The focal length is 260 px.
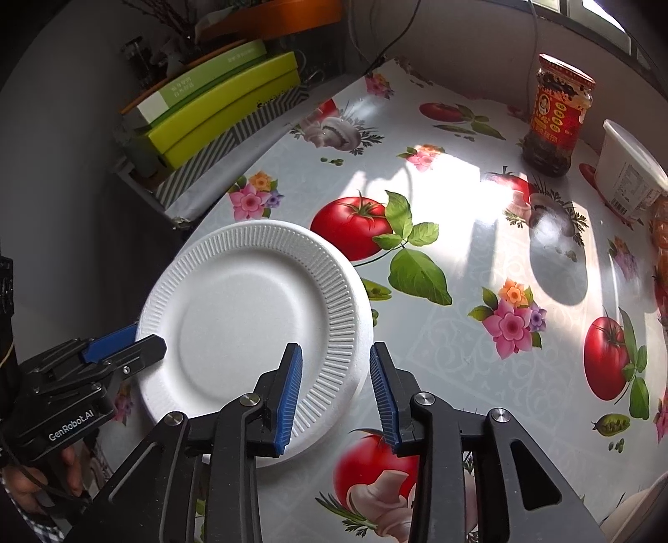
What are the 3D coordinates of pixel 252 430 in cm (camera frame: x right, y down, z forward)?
(-2.5, 4.4, 6.6)

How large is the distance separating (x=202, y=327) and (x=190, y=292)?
0.110 feet

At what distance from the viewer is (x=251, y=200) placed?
0.771ft

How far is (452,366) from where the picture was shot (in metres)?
0.140

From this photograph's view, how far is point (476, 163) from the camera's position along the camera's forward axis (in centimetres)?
21.7

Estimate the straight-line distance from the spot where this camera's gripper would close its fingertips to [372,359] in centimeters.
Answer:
2.3

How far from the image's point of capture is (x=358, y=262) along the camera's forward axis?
0.615 feet

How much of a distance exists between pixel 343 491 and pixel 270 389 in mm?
95

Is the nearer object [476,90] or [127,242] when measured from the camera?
[476,90]

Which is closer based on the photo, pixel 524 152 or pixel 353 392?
pixel 353 392

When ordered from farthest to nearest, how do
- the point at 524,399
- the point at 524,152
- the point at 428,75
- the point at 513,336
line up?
the point at 428,75
the point at 524,152
the point at 513,336
the point at 524,399

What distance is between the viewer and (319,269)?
173 millimetres

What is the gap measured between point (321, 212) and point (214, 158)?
0.230 meters

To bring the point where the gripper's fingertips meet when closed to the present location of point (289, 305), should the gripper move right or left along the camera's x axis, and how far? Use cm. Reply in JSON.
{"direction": "left", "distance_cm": 3.1}

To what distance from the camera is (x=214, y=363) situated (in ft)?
0.512

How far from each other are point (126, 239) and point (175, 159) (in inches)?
25.76

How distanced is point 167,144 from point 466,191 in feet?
1.173

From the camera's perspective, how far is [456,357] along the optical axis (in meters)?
0.142

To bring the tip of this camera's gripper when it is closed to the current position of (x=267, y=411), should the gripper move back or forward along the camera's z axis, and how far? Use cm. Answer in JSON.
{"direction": "back", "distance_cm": 5.5}

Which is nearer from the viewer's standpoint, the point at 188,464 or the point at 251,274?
the point at 188,464

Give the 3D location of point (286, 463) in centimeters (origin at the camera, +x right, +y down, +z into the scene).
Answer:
(-3.0, 11.2, 13.1)

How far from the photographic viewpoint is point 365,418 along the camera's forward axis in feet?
0.448

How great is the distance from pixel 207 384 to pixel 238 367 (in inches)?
1.07

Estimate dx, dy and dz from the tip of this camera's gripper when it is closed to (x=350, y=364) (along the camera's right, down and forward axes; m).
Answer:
(0.008, 0.008, 0.010)

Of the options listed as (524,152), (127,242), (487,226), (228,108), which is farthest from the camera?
(127,242)

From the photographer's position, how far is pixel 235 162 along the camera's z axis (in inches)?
12.27

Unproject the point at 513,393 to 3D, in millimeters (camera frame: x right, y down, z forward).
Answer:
(112, 68, 121)
